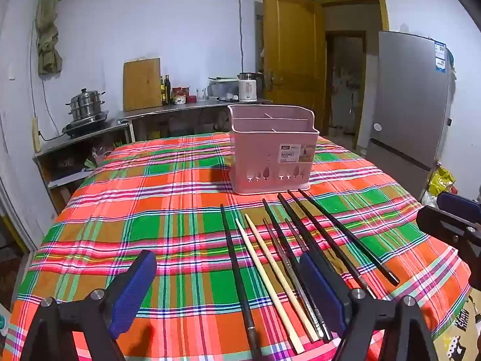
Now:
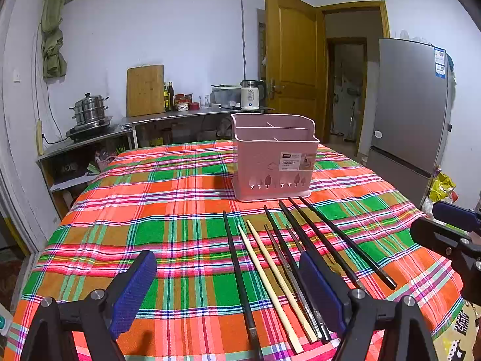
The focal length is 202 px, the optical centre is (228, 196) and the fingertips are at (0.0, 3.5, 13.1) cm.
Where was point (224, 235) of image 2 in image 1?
[222, 230]
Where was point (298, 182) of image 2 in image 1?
[297, 174]
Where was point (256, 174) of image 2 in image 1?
[254, 167]
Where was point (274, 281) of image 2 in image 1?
[273, 277]
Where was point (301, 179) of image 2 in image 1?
[300, 171]
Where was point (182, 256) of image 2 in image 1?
[179, 252]
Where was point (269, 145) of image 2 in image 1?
[267, 136]
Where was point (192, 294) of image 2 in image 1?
[188, 292]
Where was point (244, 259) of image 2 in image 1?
[242, 254]
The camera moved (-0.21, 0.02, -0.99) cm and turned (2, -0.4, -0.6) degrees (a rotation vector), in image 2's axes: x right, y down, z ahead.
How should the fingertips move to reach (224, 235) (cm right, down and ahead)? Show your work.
Match in image 1: (222, 230)
Lens distortion: small
Corrected for the turn = (222, 230) rotated by (-2, 0.4, 0.6) degrees = (223, 237)
Disparity in y = 237 - 235 = 2 px, too small to triangulate
Estimated depth ≈ 28.4 cm
Right of the camera = (x - centre x) · depth / focal length = (224 - 228) · 28.4 / 202 = -0.6 cm
Down from the camera = (y - centre y) · depth / focal length = (235 - 196) · 28.4 / 202 = 5.5 cm
From the fingertips = (right, down, depth) - fingertips = (-0.6, 5.5, 28.4) - (0.0, 3.5, 13.1) = (-0.6, 2.0, 15.3) cm
Between the fingers? no
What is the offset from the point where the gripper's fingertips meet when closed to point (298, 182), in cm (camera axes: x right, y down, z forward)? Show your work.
Match in image 1: (297, 174)
Lens distortion: small
Corrected for the turn = (297, 174) rotated by (-2, 0.4, 0.6) degrees = (299, 182)
Disparity in x = 299 - 298 = 1 px, too small to triangulate
Estimated depth ≈ 35.7 cm
Right of the camera ≈ 12.9 cm
Down from the camera ≈ -2.6 cm
From the fingertips = (right, down, depth) - fingertips = (12.9, -2.6, 35.7) - (0.0, 3.5, 13.1) = (12.9, -6.1, 22.6) cm
Between the fingers? no
